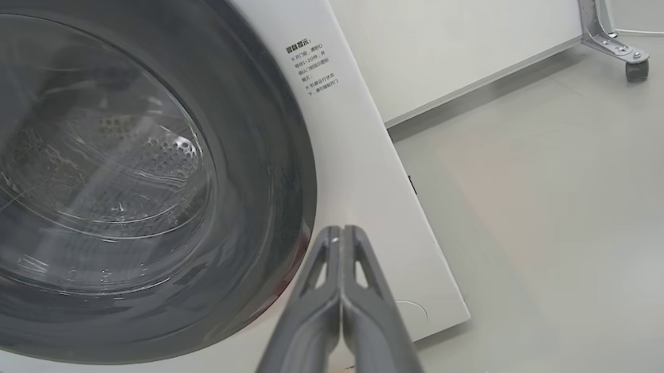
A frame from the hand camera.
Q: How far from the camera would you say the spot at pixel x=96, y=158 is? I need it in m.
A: Depth: 0.451m.
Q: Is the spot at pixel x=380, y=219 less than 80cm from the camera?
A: yes
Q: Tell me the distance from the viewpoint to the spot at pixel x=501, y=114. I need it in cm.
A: Somewhere near 105.6cm.
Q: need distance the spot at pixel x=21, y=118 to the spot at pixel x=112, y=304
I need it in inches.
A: About 8.9in, straight-line.
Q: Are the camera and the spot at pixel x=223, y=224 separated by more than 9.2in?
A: yes
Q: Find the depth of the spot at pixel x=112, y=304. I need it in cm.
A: The spot at pixel x=112, y=304 sits about 47.7cm away.
